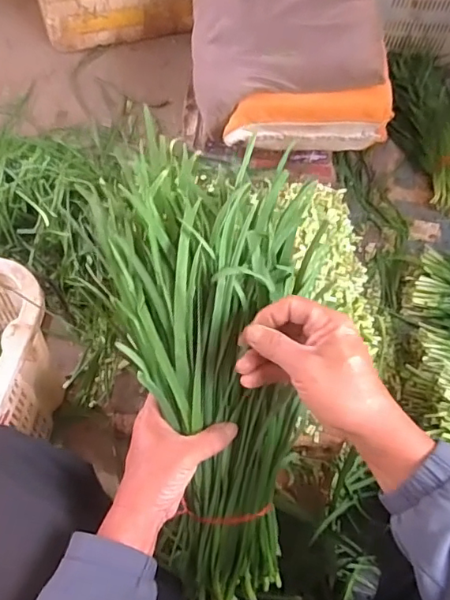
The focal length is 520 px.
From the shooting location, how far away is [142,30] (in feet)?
4.988

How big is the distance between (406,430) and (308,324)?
11.0cm

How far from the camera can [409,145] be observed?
131.0 cm

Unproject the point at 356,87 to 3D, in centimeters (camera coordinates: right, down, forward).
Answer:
(23.9, -38.2, 98.6)

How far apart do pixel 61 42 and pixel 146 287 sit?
4.295ft

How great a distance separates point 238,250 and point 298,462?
424mm

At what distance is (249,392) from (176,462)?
95 mm

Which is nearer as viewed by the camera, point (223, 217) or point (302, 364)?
point (302, 364)

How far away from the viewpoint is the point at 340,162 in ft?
4.336

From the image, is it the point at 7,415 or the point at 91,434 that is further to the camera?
the point at 91,434

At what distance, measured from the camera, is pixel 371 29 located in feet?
3.270

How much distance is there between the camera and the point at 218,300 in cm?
45.8

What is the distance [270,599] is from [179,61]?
1.367 m

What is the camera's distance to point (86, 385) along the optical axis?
101.0cm

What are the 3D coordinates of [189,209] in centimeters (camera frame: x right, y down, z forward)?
(-3.2, -7.7, 46.3)

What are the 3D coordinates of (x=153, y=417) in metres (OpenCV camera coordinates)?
(-0.070, 0.117, 0.502)

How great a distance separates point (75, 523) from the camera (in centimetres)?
50.5

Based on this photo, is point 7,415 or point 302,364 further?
point 7,415

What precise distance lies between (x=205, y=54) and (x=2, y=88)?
63.0 centimetres

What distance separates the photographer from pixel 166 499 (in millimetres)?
471

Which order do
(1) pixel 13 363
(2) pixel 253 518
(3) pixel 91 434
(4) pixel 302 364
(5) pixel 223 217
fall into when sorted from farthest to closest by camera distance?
(3) pixel 91 434
(1) pixel 13 363
(2) pixel 253 518
(5) pixel 223 217
(4) pixel 302 364

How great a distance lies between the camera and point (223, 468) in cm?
50.5

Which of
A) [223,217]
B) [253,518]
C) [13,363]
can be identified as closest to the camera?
[223,217]
